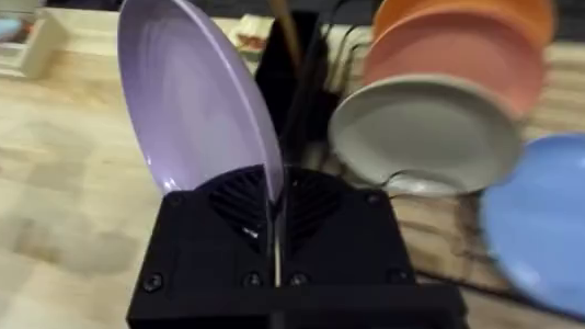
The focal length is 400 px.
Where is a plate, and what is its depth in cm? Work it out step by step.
Location: (547, 210)
Edge pixels: (548, 137), (548, 304)
Size in pixels = 304 − 137 = 167 px
Physical size ≈ 16.3 cm
Distance from the camera = focal length × physical size / size in pixels = 400 × 16.3 / 167 = 39.0 cm
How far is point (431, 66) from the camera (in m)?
0.424
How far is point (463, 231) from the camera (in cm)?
44.1
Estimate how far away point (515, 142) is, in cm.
35.7
